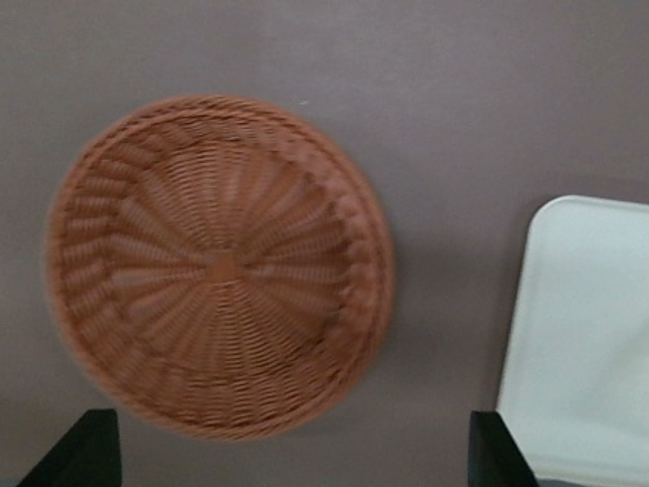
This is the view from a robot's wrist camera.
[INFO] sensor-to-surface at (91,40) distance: 52.2 cm
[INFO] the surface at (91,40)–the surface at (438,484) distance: 51.7 cm
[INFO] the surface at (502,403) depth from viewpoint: 54.9 cm
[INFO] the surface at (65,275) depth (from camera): 51.5 cm
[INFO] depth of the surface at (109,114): 53.2 cm
